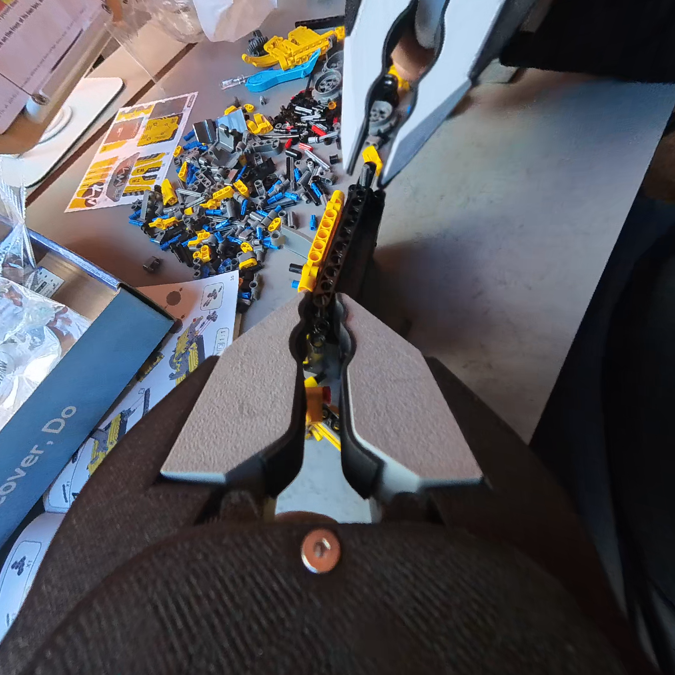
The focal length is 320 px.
Q1. Camera distance of the sticker sheet near [135, 149]?
(a) 9 in (b) 15 in (c) 6 in
A1. b

Q2. Guess how far the grey table near [501, 274] is from the lens.
(a) 17 in (b) 9 in (c) 5 in (d) 3 in
A2. b

Q3. Hey, which is nearer the camera, the spot at pixel [450, 29] or the spot at pixel [670, 567]?
(a) the spot at pixel [450, 29] (b) the spot at pixel [670, 567]
A3. a

Q4. From where the camera stands, is the spot at pixel [324, 549] or the spot at pixel [311, 205] closer?
(a) the spot at pixel [324, 549] (b) the spot at pixel [311, 205]
A4. a

Q5. quick check: the spot at pixel [277, 58] or the spot at pixel [513, 57] closer to cam?
(a) the spot at pixel [277, 58] (b) the spot at pixel [513, 57]
A5. b

Q6. Depth to the spot at pixel [553, 335], please.
(a) 1 in (b) 8 in (c) 4 in (d) 2 in
A6. b

Q7. What's the length of the vector from the grey table near [501, 274] to the sticker sheet near [135, 149]?
(a) 64 in (b) 17 in (c) 33 in
A7. b

